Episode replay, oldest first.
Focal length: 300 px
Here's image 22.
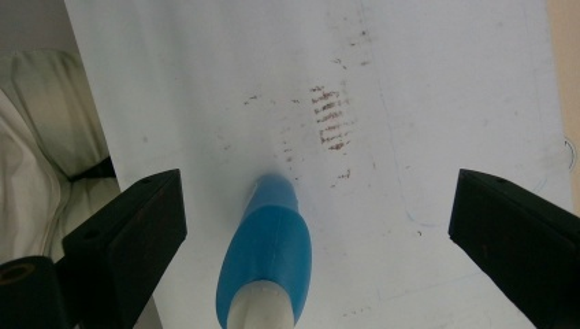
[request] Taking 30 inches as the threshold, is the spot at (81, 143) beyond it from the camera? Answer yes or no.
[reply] no
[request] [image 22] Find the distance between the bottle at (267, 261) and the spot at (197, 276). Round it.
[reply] ~8 inches
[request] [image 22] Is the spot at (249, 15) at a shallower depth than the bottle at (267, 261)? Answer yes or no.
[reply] no
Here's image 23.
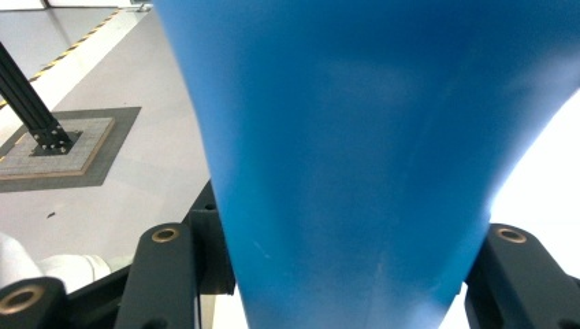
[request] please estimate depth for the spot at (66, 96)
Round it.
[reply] ~76 inches
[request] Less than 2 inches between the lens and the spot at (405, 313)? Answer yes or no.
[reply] no
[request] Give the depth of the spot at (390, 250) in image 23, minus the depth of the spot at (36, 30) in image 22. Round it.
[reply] -32 inches
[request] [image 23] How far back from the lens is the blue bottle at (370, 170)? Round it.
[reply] ~2 inches
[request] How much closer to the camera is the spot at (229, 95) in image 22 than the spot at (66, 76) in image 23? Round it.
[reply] 72 inches
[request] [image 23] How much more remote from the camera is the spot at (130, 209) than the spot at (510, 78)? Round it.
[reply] ~46 inches
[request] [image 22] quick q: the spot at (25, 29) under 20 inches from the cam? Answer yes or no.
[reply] no
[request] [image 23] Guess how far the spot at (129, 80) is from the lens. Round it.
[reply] ~82 inches
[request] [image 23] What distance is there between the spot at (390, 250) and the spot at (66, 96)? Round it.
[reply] ~96 inches
